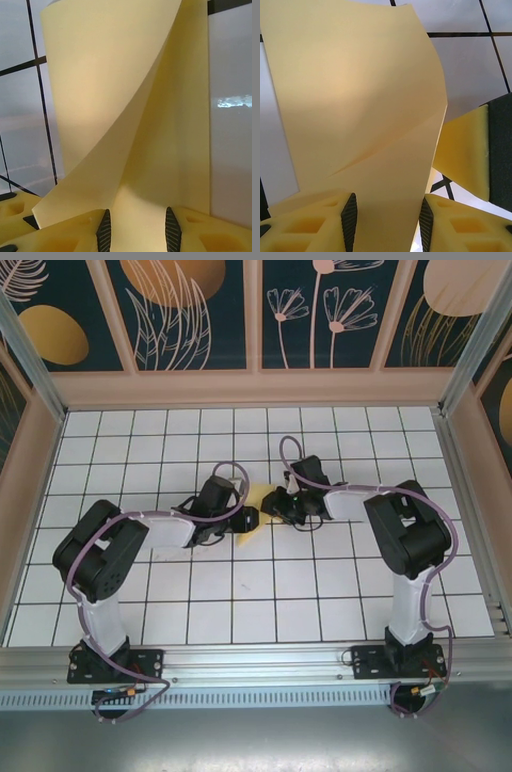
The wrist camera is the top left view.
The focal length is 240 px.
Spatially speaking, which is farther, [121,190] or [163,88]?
[121,190]

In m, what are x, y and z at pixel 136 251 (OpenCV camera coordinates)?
(0.005, 0.060, 0.110)

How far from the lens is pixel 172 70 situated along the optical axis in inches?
3.19

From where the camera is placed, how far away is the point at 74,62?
0.396ft

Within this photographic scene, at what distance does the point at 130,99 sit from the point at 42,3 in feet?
0.267

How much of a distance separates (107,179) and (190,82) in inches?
2.22

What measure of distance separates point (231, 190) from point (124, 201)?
0.051 metres

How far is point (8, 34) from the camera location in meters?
0.169

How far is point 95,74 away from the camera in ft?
0.362

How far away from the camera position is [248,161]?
0.224ft

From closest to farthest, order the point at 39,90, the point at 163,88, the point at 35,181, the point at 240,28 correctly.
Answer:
the point at 240,28, the point at 163,88, the point at 39,90, the point at 35,181

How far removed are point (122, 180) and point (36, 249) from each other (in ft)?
0.167

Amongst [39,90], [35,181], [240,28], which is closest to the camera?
[240,28]

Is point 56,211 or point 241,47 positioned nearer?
point 241,47

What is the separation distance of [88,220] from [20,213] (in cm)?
6.7

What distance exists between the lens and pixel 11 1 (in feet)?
0.513

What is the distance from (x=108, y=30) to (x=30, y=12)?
0.231 ft

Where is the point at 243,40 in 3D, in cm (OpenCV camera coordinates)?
(3.2, -2.3, 6.4)

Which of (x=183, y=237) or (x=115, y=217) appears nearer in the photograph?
(x=183, y=237)

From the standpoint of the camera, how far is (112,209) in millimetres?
115

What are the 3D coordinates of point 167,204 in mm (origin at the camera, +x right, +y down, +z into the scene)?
(17, 32, 93)

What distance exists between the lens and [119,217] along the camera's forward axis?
0.114 meters

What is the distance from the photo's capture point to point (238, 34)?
6.4cm
